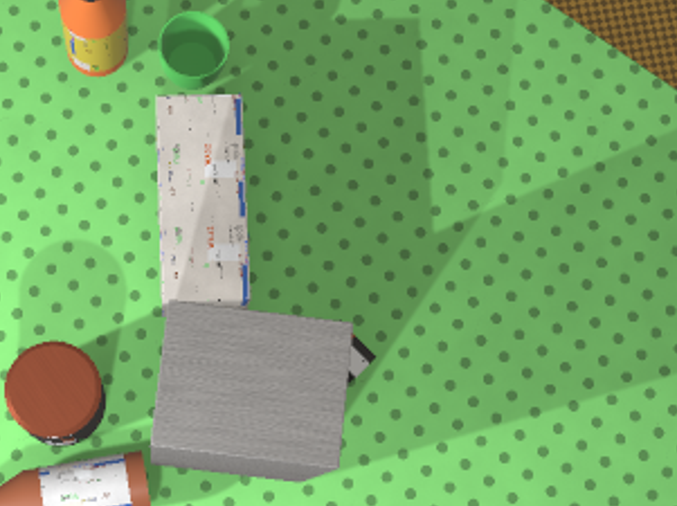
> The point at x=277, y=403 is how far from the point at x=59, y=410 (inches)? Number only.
8.0
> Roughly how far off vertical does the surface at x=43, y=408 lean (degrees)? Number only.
90
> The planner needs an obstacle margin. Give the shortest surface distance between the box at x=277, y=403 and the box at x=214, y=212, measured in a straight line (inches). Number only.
1.0
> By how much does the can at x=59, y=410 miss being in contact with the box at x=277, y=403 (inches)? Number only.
1.7
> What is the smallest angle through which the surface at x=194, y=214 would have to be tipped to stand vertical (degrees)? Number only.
90
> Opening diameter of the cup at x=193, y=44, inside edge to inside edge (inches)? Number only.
2.2
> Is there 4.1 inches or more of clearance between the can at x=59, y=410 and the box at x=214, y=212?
no
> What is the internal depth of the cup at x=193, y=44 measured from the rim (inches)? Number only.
2.0
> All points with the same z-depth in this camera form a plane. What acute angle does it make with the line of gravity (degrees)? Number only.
76
